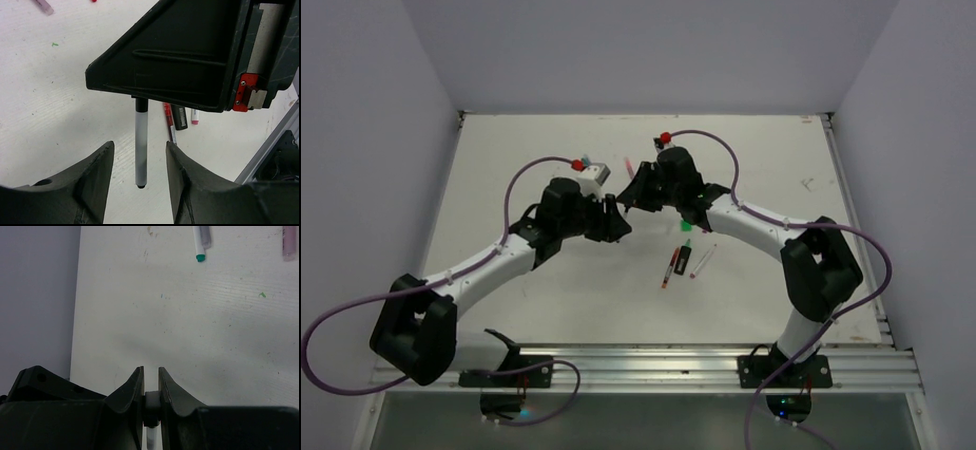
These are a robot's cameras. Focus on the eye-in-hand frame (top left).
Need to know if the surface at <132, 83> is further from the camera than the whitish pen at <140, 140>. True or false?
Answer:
false
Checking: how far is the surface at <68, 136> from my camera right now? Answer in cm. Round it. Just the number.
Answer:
24
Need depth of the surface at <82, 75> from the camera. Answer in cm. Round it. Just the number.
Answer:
26
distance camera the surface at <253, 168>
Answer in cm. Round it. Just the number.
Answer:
42
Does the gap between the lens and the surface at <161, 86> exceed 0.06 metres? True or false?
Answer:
true
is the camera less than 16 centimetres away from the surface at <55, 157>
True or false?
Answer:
false
